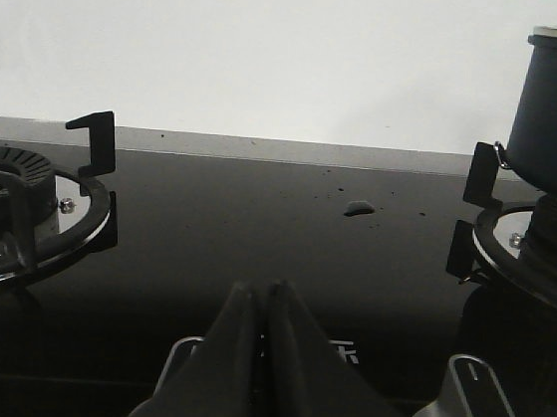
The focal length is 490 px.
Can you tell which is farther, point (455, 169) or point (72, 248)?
point (455, 169)

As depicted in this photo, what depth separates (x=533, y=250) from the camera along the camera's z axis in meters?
0.332

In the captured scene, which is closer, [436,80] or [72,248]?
[72,248]

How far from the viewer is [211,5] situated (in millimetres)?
498

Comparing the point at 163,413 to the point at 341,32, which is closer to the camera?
the point at 163,413

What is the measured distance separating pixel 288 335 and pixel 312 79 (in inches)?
18.86

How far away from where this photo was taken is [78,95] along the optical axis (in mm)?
533

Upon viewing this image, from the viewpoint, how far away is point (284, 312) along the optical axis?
9.7 centimetres

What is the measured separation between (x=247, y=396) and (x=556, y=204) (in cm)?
34.1

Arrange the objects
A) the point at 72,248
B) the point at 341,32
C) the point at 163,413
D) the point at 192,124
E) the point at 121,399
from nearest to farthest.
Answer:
1. the point at 163,413
2. the point at 121,399
3. the point at 72,248
4. the point at 341,32
5. the point at 192,124

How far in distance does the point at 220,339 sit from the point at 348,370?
0.022 meters

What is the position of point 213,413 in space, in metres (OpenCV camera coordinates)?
(-0.008, 0.027, 0.066)

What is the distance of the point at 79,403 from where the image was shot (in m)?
0.205

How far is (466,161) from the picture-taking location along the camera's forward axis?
0.555m

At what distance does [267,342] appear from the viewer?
0.104 metres

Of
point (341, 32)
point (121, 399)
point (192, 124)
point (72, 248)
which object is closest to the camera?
point (121, 399)

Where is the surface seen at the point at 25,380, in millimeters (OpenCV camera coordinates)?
(-107, 73, 212)

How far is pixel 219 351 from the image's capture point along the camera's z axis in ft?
0.270

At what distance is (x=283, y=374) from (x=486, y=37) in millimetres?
538

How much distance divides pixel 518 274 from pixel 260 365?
10.12 inches

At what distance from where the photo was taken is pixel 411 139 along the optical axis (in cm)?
57.2

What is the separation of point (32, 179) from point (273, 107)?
29.5 centimetres

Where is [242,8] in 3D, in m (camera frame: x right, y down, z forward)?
(-0.037, -0.208, 0.500)
